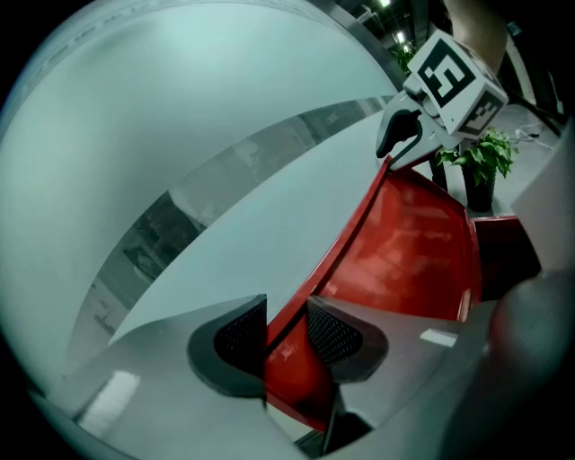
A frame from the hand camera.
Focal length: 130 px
- distance from camera to the spot at 356,112: 20 centimetres.
- the spot at 348,235 vs the spot at 342,170 nearer: The spot at 348,235.
- the spot at 283,117 distance from lens: 13 centimetres.
- the spot at 278,333 distance from lens: 9 centimetres.
- the spot at 301,234 vs the spot at 304,318 nearer camera: The spot at 304,318.
- the spot at 356,112 / the spot at 283,117 distance: 18 centimetres.
- the spot at 304,318 → the spot at 278,333 length: 2 centimetres.
